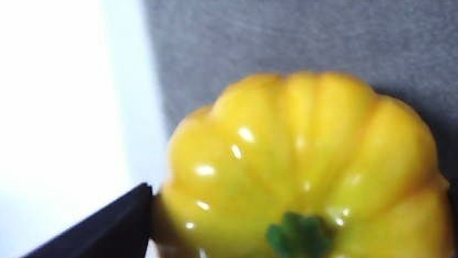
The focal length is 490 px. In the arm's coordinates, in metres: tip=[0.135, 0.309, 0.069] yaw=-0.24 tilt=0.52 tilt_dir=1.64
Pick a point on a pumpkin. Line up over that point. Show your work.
Pumpkin: pixel (304, 197)
Where the gripper would land: (303, 198)
Error right in the picture ≈ 0.004 m
Error up in the picture ≈ 0.002 m
Picture right, in the arm's axes = (cos(yaw), sin(yaw)) = (cos(-0.24), sin(-0.24)) = (0.971, -0.238)
Picture up, in the arm's axes = (-sin(yaw), cos(yaw)) = (0.238, 0.971)
Move = error right · picture right + error up · picture up = 0.004 · (0.971, -0.238) + 0.002 · (0.238, 0.971) = (0.004, 0.001) m
New position = tip + move = (0.135, 0.309) + (0.004, 0.001) = (0.139, 0.310) m
Distance to move = √(0.004² + 0.001²) = 0.004 m
Lined up before moving (within 0.02 m)? 0.004 < 0.02, so yes
